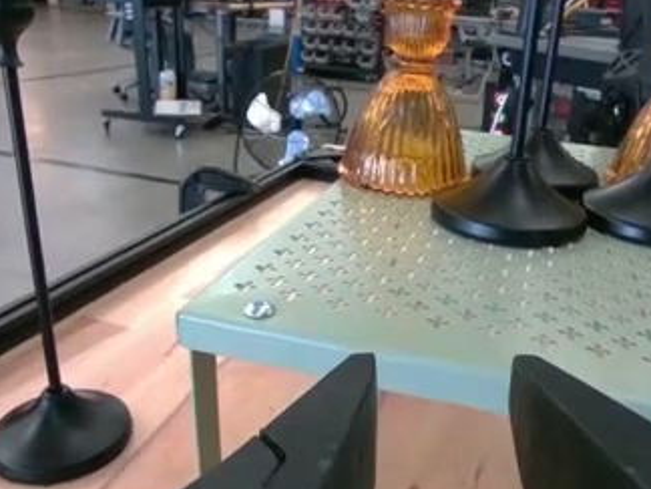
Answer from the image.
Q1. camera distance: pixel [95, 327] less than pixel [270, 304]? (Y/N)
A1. N.

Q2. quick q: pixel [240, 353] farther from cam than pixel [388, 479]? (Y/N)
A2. N.

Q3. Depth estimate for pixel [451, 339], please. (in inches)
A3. 7.7 inches.

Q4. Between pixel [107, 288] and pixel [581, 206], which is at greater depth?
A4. Pixel [107, 288].

